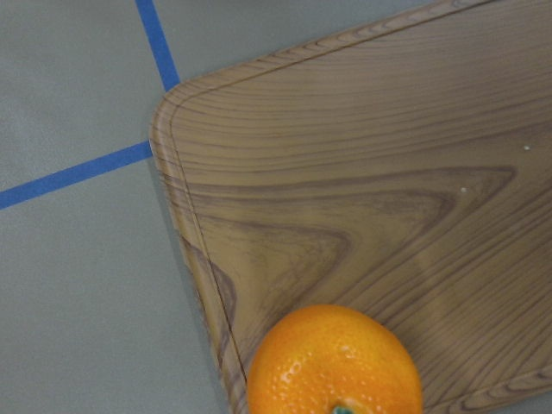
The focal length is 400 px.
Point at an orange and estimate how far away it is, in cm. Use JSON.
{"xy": [326, 360], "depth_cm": 15.9}
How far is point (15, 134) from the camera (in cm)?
23.9
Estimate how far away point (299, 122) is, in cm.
22.1
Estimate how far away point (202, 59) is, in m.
0.241
